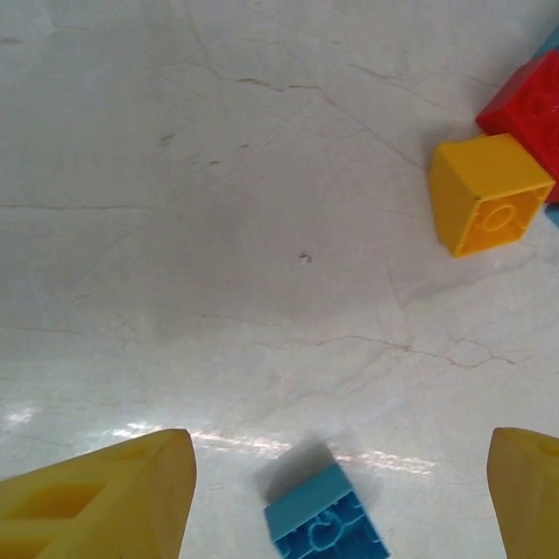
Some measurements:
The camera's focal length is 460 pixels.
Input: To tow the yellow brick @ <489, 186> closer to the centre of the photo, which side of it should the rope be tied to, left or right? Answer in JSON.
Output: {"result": "left"}
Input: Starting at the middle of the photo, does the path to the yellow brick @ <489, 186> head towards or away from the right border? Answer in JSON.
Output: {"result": "towards"}
